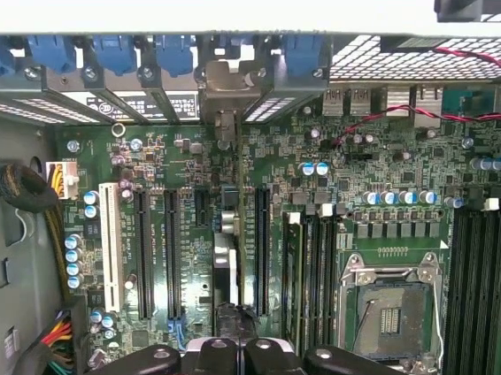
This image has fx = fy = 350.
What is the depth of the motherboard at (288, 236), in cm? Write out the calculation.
Actual size ≈ 27.9 cm
Opposite edges: (65, 226), (459, 245)
Size in pixels = √((459 − 65)² + (245 − 226)²) = 394 px
Distance = focal length × actual size ÷ size in pixels = 350 × 27.9 ÷ 394 = 24.8 cm
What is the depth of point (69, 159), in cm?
23.1
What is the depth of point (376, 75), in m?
0.190
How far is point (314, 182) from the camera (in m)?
0.240
